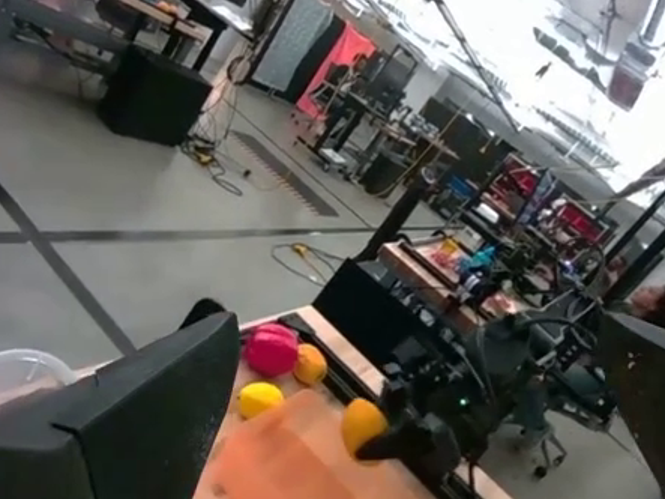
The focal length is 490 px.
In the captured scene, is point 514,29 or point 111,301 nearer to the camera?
point 111,301

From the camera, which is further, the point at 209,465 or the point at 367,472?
the point at 367,472

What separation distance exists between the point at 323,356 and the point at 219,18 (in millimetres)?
3623

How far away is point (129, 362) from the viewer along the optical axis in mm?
82

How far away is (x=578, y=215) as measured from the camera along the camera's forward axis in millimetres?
4435

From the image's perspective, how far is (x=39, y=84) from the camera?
11.178 ft

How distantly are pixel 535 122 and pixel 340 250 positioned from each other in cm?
248.4

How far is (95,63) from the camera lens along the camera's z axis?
3.488 meters

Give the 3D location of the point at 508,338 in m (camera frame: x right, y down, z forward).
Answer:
(0.195, 0.099, 0.523)

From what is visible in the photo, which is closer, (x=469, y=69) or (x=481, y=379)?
(x=481, y=379)

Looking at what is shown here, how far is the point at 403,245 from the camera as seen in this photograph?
2.062 m

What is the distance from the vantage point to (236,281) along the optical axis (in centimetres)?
277.2

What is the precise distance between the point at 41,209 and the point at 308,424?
6.846 feet

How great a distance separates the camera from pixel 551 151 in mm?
4739

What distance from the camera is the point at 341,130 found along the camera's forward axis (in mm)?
5668

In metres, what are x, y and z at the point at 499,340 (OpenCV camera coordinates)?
(0.184, 0.100, 0.520)

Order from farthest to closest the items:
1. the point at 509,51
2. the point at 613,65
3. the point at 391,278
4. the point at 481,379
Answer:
the point at 509,51
the point at 613,65
the point at 391,278
the point at 481,379

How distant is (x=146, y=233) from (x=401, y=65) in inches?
142.85

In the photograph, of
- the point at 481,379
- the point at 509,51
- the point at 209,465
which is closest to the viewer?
the point at 481,379

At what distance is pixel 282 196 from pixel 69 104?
170.4 centimetres

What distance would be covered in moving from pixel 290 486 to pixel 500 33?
16.983ft

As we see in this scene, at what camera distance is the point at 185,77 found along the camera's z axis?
3538 mm

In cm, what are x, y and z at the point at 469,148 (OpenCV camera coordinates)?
(144.8, -107.1, 503.4)
